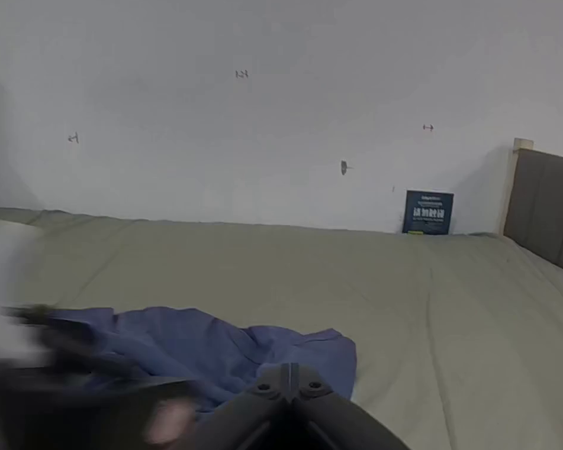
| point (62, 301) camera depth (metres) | 0.539 |
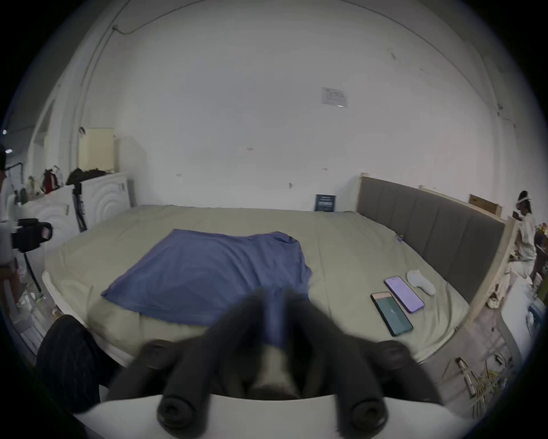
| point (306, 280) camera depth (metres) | 0.477 |
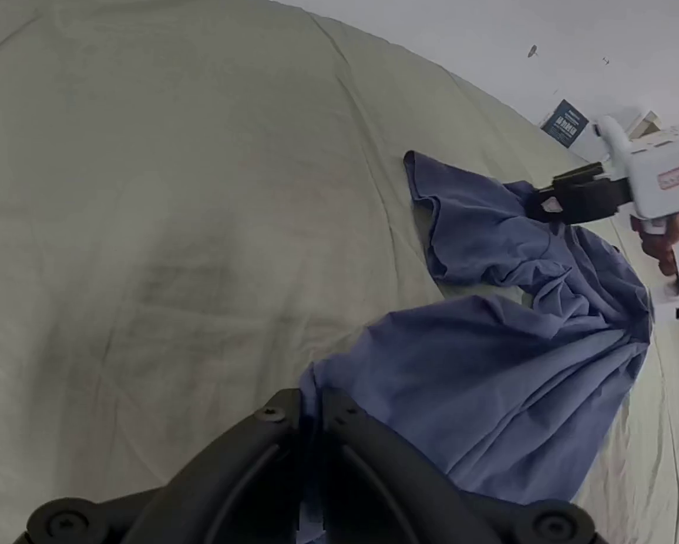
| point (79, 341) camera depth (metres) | 0.125 |
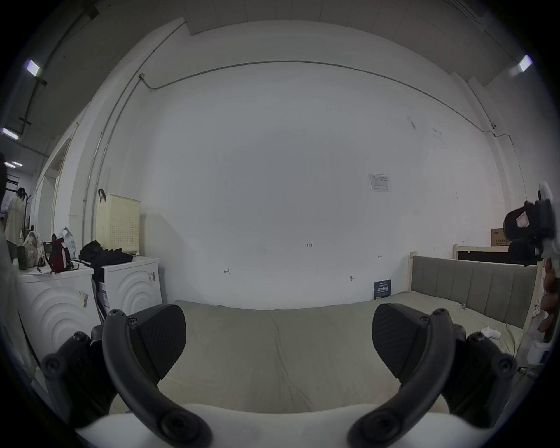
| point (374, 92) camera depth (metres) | 1.363 |
